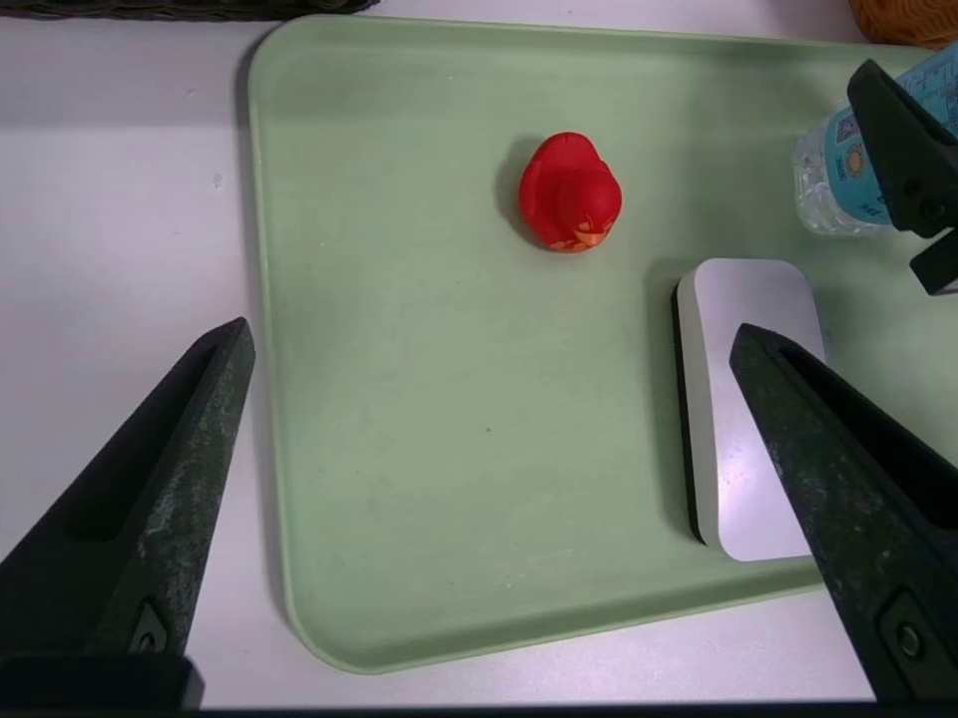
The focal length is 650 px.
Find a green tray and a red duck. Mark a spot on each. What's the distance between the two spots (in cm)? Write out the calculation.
Green tray: pixel (470, 350), depth ≈ 27.6 cm
Red duck: pixel (568, 195), depth ≈ 25.9 cm
Difference in the image plane ≈ 7.3 cm
Depth difference = 27.6 - 25.9 = 1.7 cm
Total distance = √(difference in the image plane² + depth difference²) = √(7.3² + 1.7²) = 7.5 cm
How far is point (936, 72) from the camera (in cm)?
25.2
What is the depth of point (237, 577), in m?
0.244
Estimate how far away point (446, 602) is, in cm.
25.9
